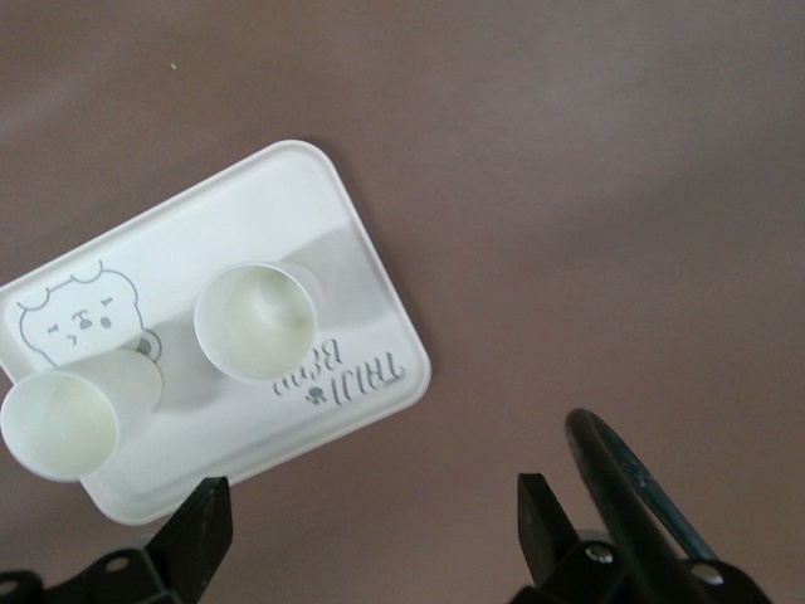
Should the hand be moved left or right to match up with the tray at column 278, row 206? left
How far does the camera sit from the cup at column 66, row 415? In mm, please. A rough figure will do. 332
Sideways, where's the cup at column 66, row 415 compared to the fingertips? In mm, please. A rough figure will do. 221 to the left
Tell me whether the tray at column 278, row 206 is above or below the gripper axis in the wrist view, and how far. In mm, please. A rough figure will do. 108 up
